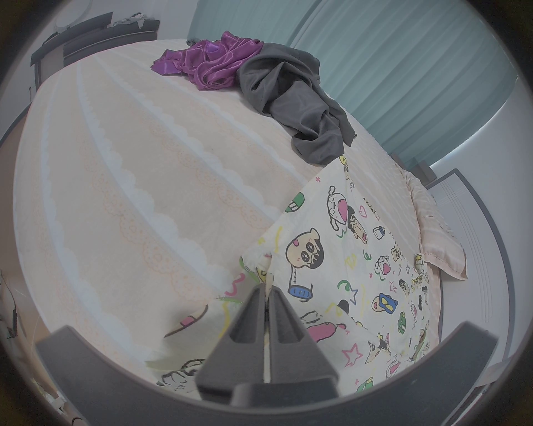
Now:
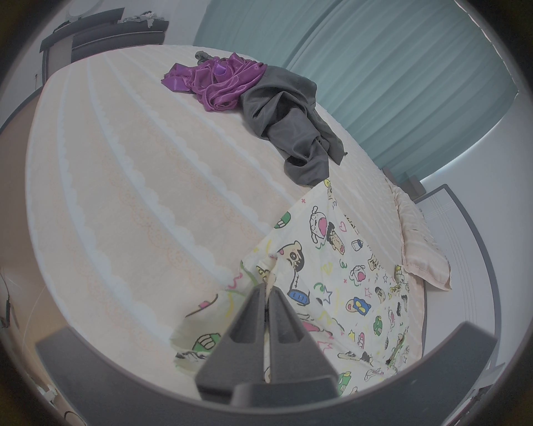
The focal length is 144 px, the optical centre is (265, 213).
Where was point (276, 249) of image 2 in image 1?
[288, 239]
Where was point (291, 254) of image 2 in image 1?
[308, 245]
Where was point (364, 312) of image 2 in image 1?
[391, 310]
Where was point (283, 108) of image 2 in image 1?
[285, 83]
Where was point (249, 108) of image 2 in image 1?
[246, 80]
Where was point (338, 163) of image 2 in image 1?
[349, 144]
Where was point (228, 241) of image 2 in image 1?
[225, 231]
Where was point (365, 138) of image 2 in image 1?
[371, 123]
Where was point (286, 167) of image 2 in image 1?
[294, 143]
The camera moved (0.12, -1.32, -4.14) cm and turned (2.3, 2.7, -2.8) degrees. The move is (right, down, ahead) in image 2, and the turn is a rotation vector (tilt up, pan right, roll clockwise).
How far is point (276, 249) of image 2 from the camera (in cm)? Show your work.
Same point in image 1: (288, 239)
Lens distortion: small
With the camera's turn undone = (288, 239) rotated by (-2.3, -2.7, 2.8) degrees = (280, 246)
Shift in x = 280 − 276 = 4 px, too small to triangulate
Estimated depth ≈ 17.0 cm
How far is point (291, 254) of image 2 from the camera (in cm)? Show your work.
Same point in image 1: (308, 245)
Lens distortion: small
With the camera's turn undone = (308, 245) rotated by (-2.3, -2.7, 2.8) degrees = (299, 253)
Shift in x = 299 − 291 = 8 px, too small to triangulate
Estimated depth ≈ 18.1 cm
